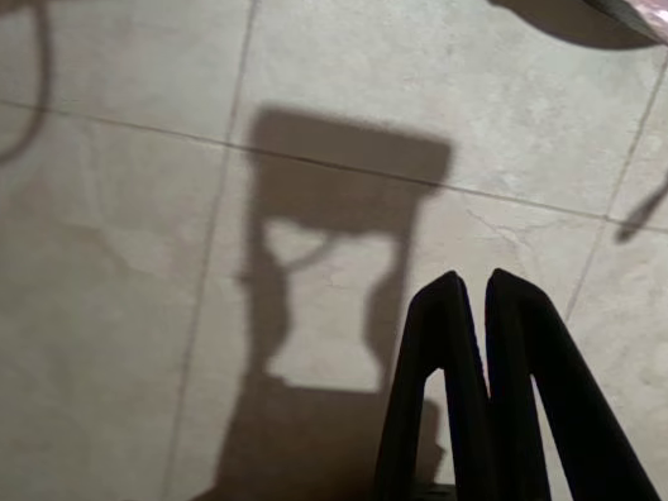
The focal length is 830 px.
(1) What's the depth to the point at 635,80? Use a full sentence.
Solution: Measured from the camera, the point at 635,80 is 0.616 meters away.
(2) What's the depth to the point at 66,252? Use a full sentence.
Solution: Measured from the camera, the point at 66,252 is 0.599 meters away.
(3) What's the depth to the point at 228,106? Use a full sentence.
Solution: Measured from the camera, the point at 228,106 is 0.577 meters away.
(4) What's the depth to the point at 325,225? Use a full sentence.
Solution: Measured from the camera, the point at 325,225 is 0.622 meters away.
(5) What's the depth to the point at 282,490? Use a full sentence.
Solution: Measured from the camera, the point at 282,490 is 0.712 meters away.
